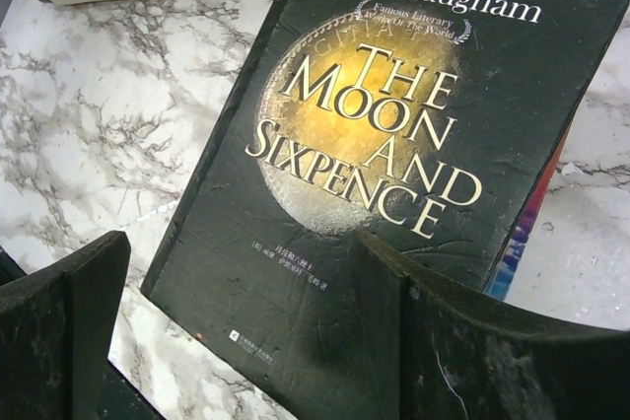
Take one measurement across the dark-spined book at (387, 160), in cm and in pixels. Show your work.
Real span ≈ 14.9 cm
Edge pixels: (235, 85), (516, 224)
Span in the image = √((516 − 235)² + (224 − 85)²) = 313 px
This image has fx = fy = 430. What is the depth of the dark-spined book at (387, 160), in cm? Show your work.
Distance = focal length × real span / span in the image = 430 × 14.9 / 313 = 20.5 cm
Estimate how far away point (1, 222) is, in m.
0.541
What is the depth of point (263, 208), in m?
0.213
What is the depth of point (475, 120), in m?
0.174
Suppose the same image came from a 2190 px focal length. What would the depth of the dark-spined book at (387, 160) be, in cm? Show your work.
Distance = focal length × real span / span in the image = 2190 × 14.9 / 313 = 104.3 cm
